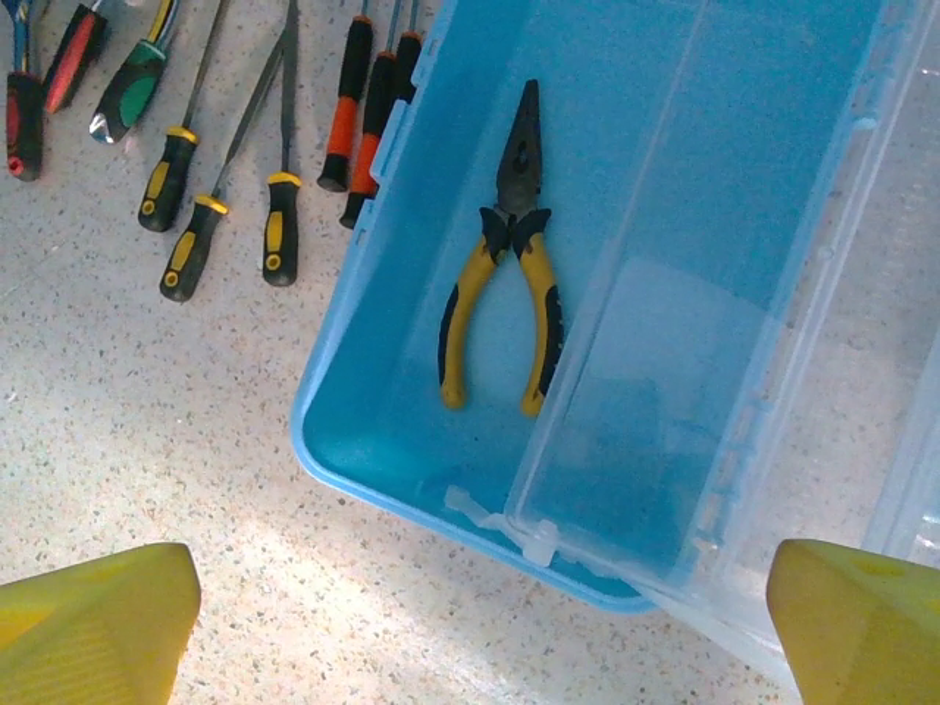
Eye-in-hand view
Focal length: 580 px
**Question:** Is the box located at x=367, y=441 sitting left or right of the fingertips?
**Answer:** From what I can see, left.

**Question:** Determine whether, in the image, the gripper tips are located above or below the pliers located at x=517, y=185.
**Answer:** The gripper tips appear below the pliers located at x=517, y=185 in the image.

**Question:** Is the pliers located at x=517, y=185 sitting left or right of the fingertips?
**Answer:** From what I can see, right.

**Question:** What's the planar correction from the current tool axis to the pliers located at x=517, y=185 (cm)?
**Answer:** Move the gripper 1.9 cm right and 2.5 cm up.

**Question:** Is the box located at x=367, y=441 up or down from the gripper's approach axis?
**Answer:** For pointing at the box located at x=367, y=441, the required vertical shift in the tool frame is down.

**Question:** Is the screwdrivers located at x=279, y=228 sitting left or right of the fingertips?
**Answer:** From what I can see, left.

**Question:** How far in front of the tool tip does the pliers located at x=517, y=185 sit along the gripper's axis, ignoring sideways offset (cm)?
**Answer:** Roughly 21.2 cm ahead of the tips.

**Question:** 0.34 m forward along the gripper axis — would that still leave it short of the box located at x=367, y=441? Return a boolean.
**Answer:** false

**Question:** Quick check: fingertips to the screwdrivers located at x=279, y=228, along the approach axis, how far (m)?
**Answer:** 0.231 m ahead.

